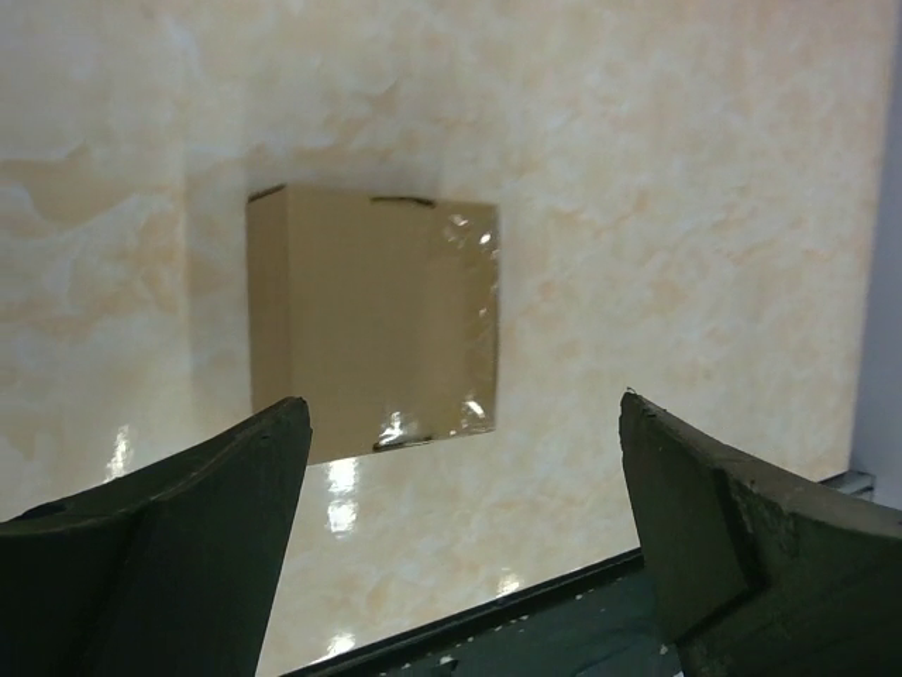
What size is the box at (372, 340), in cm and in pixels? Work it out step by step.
Actual span ~ 10.8 cm
Endpoints: (372, 195), (372, 452)
Apparent span = 452 - 195 = 257 px
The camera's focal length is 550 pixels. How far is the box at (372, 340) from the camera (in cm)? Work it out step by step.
Distance from the camera = focal length * actual span / apparent span = 550 * 10.8 / 257 = 23.1 cm
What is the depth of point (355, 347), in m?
0.227
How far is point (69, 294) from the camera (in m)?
0.222
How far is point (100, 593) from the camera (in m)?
0.065
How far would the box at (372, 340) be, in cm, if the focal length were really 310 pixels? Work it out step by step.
Distance from the camera = focal length * actual span / apparent span = 310 * 10.8 / 257 = 13.0 cm
